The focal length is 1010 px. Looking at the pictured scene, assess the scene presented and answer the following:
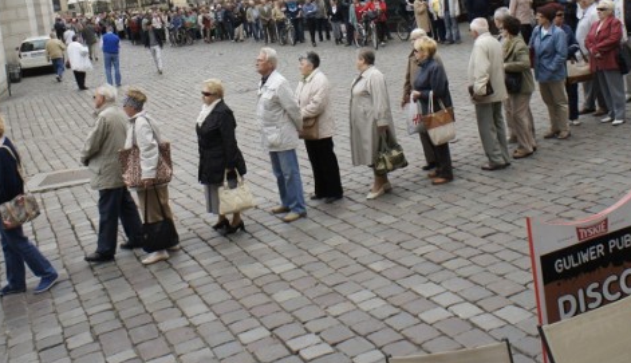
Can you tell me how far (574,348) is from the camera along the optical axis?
4361 mm

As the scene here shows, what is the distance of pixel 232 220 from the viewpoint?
10544 mm

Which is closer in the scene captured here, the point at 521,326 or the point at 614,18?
the point at 521,326

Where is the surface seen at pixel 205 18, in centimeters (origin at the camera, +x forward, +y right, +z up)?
(4604, -501, 745)

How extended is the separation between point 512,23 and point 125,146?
5.03m

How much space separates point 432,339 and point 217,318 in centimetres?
188

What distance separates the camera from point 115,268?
9.81 meters

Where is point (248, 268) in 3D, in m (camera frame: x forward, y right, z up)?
(9.19, -0.61, -0.79)

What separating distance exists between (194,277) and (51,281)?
1385 millimetres

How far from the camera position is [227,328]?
7.64 m

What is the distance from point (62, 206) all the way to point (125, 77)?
63.0ft

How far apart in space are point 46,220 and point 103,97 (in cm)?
306

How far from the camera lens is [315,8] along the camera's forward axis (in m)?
34.4

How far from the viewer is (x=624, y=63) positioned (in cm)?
1321

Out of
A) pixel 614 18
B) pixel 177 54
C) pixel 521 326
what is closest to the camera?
pixel 521 326

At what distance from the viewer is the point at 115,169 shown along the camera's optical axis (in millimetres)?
9803

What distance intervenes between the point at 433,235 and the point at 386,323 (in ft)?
7.54

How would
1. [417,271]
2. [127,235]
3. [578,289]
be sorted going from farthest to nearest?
[127,235] > [417,271] > [578,289]

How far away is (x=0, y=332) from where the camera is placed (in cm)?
830

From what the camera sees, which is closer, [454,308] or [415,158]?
[454,308]

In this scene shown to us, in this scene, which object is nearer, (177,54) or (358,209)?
(358,209)

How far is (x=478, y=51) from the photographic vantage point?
1136cm

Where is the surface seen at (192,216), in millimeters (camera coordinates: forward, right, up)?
(11641, -1418, -401)
